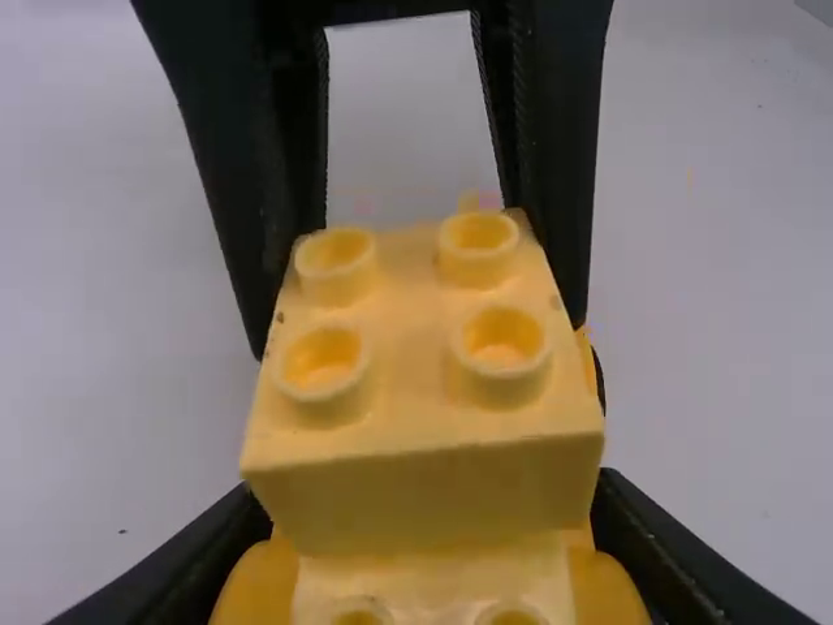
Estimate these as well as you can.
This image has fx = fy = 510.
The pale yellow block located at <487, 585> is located 3.4 centimeters from the end effector's fingertips.
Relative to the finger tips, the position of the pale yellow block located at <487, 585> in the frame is lower.
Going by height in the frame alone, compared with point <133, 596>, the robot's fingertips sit higher.
